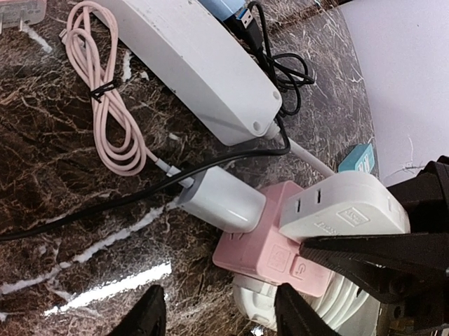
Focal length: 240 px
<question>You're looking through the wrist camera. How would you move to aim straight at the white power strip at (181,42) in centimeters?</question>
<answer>Slide 2.4 centimetres to the left and 10.3 centimetres up.</answer>
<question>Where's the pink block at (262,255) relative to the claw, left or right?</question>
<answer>Looks like right.</answer>
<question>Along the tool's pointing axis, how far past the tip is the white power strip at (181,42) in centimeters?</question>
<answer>The white power strip at (181,42): 7.9 centimetres.</answer>
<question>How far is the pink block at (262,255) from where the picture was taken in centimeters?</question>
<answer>12.0 centimetres or so.</answer>
